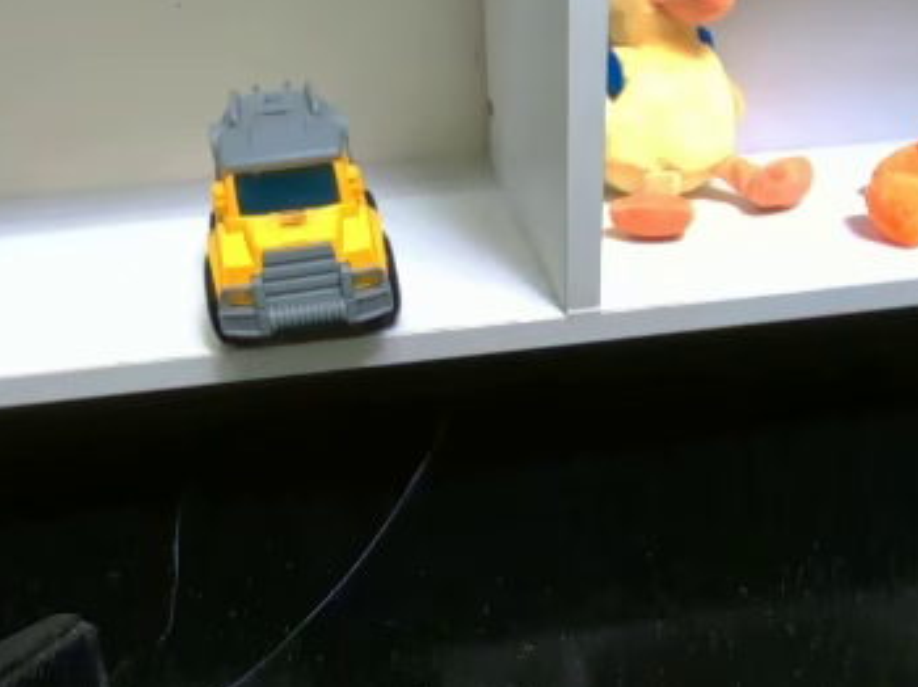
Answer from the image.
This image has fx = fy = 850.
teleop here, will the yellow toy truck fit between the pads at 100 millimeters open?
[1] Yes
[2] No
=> [1]
